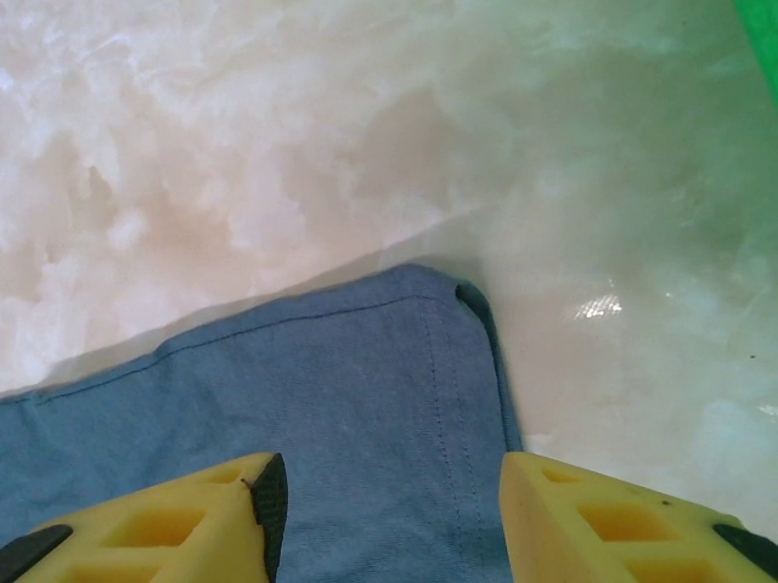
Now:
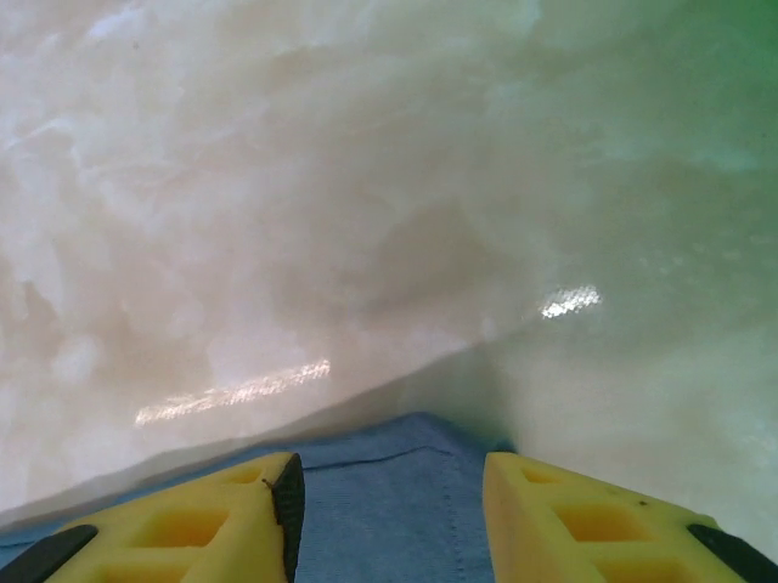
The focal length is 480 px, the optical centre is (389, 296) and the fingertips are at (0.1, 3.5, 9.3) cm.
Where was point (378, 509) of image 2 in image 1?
[372, 352]
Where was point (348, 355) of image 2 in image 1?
[341, 220]
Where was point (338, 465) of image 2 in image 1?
[340, 312]
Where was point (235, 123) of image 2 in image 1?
[257, 30]
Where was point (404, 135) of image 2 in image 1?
[390, 35]
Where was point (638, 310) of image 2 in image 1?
[578, 176]
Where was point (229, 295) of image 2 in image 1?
[247, 173]
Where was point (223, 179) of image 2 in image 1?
[246, 76]
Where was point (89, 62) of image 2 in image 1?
out of view
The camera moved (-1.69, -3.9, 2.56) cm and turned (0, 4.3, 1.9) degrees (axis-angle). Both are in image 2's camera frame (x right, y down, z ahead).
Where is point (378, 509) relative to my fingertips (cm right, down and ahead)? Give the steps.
Match in image 1: (372, 352)
Lens distortion: small
Corrected for the turn = (372, 352) rotated by (0, -4.3, -1.9) degrees = (338, 353)
Shift in y = 353 - 509 = -156 px
Pixels from centre = 353 - 296 = 57 px
Depth = (focal length · move down - pixels from centre · move ahead) / shift = (480 · (-3.9) - 57 · 2.56) / (-156) = (-1872 - 145.92) / (-156) = -2017.92 / (-156) = 12.9 cm
Right of the camera = (x - centre x) · depth / focal length = (378 - 389) · 12.9 / 480 = -0.3 cm
Down from the camera = (y - centre y) · depth / focal length = (509 - 296) · 12.9 / 480 = 5.7 cm
Offset = (right, down, depth) - fingertips = (-0.3, 5.7, 12.9) - (0.1, 3.5, 9.3) = (-0.4, 2.2, 3.6) cm
Would the fingertips close on that exact spot? no
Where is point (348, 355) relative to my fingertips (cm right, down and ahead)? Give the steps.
Match in image 1: (341, 220)
Lens distortion: small
Corrected for the turn = (341, 220) rotated by (0, -4.3, -1.9) degrees = (302, 221)
Shift in y = 221 - 355 = -134 px
Pixels from centre = 221 - 296 = -75 px
Depth = (focal length · move down - pixels from centre · move ahead) / shift = (480 · (-3.9) - (-75) · 2.56) / (-134) = (-1872 - (-192)) / (-134) = -1680 / (-134) = 12.5 cm
Right of the camera = (x - centre x) · depth / focal length = (348 - 389) · 12.5 / 480 = -1.1 cm
Down from the camera = (y - centre y) · depth / focal length = (355 - 296) · 12.5 / 480 = 1.5 cm
Offset = (right, down, depth) - fingertips = (-1.1, 1.5, 12.5) - (0.1, 3.5, 9.3) = (-1.2, -2.0, 3.2) cm
Would the fingertips close on that exact spot? no
